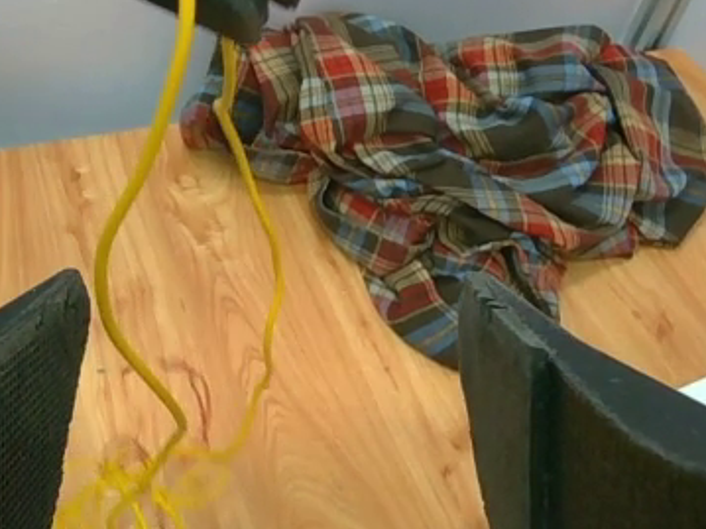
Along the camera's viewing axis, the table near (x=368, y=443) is 0.535 metres out.
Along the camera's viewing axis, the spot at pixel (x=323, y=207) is 0.609 metres out.
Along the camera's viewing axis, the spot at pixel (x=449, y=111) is 0.633 metres out.
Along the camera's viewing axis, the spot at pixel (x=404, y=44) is 0.661 metres out.
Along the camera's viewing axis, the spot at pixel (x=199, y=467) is 0.506 metres out.
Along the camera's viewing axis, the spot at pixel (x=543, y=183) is 0.616 metres out.
